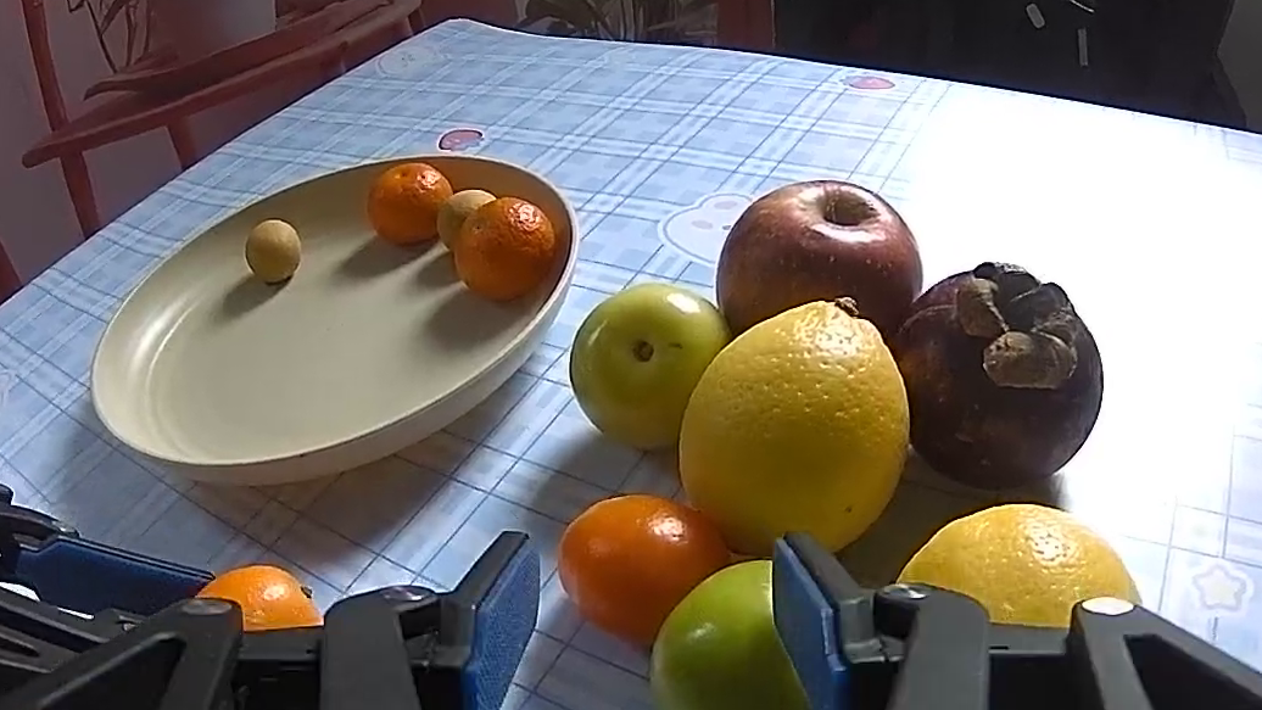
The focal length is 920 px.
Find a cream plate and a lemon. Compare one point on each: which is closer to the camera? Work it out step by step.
Cream plate: at (218, 373), depth ≈ 32.4 cm
Lemon: at (793, 423), depth ≈ 20.5 cm
Comparison: 20.5 < 32.4
Closer: lemon
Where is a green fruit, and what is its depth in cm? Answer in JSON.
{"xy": [726, 686], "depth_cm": 16.4}
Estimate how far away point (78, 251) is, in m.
0.450
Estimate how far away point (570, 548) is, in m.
0.215
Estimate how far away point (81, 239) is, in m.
0.829
